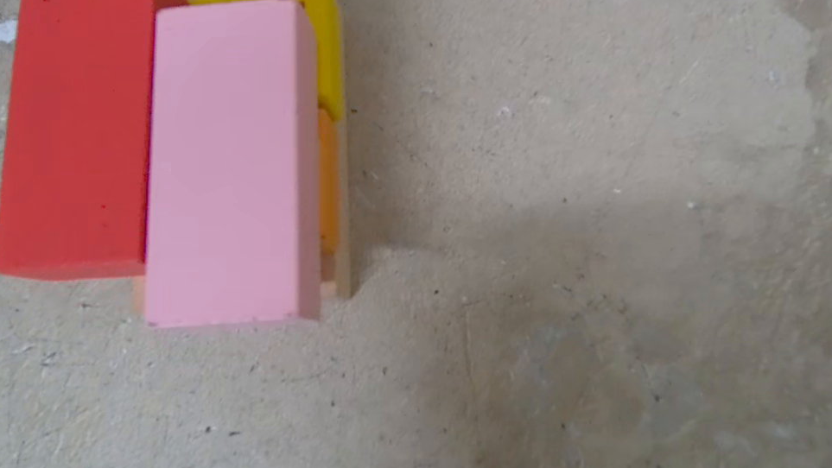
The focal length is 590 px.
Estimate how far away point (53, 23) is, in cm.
11.9
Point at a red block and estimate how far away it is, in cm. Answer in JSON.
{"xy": [81, 74], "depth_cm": 11.5}
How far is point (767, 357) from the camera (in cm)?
13.9
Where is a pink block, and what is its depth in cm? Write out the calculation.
Pixel: (231, 149)
Edge pixels: (229, 3), (232, 323)
Size in the image = √((232 − 229)² + (323 − 3)²) = 320 px
Real size ≈ 5.9 cm
Depth = focal length × real size ÷ size in the image = 590 × 5.9 ÷ 320 = 10.9 cm
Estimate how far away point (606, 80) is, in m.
0.155
